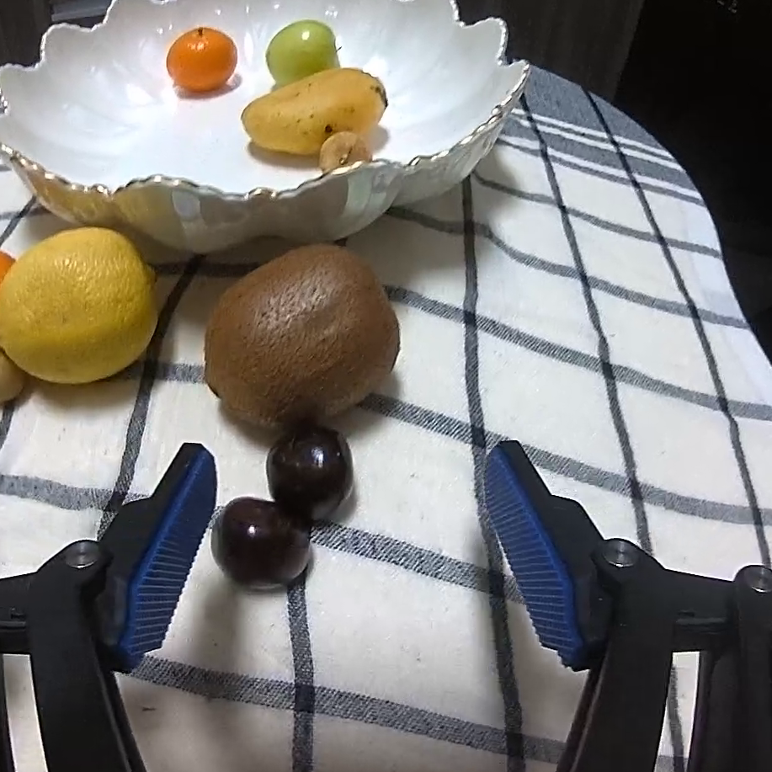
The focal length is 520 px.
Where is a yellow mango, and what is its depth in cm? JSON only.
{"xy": [312, 122], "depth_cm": 24.2}
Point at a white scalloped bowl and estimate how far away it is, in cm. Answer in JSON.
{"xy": [72, 130], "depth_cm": 25.9}
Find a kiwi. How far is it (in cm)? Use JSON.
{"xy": [301, 334], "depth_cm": 14.7}
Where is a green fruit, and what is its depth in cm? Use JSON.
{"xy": [301, 50], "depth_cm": 27.9}
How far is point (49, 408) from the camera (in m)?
0.170
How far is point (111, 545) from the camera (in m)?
0.076
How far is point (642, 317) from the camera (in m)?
0.215
